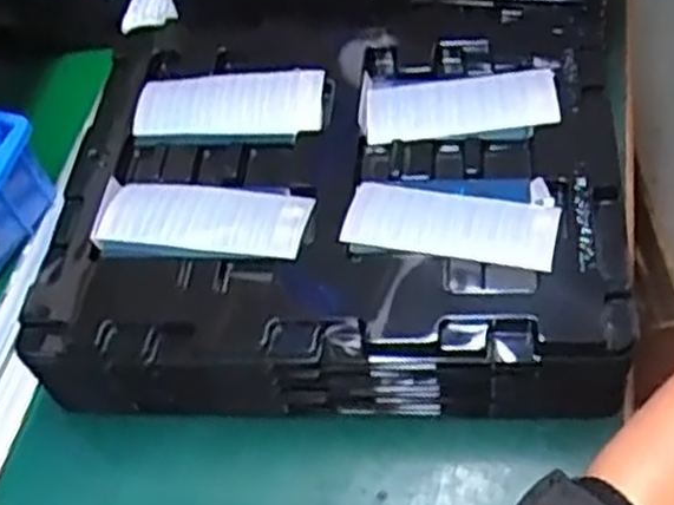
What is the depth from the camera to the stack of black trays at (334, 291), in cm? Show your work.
Opposite edges: (28, 295), (633, 291)
Physical size across the view ≈ 32.4 cm
Size in the image = √((633 - 28)² + (295 - 291)²) = 605 px
Focal length ≈ 920 px
Distance = focal length × physical size / size in the image = 920 × 32.4 / 605 = 49.3 cm
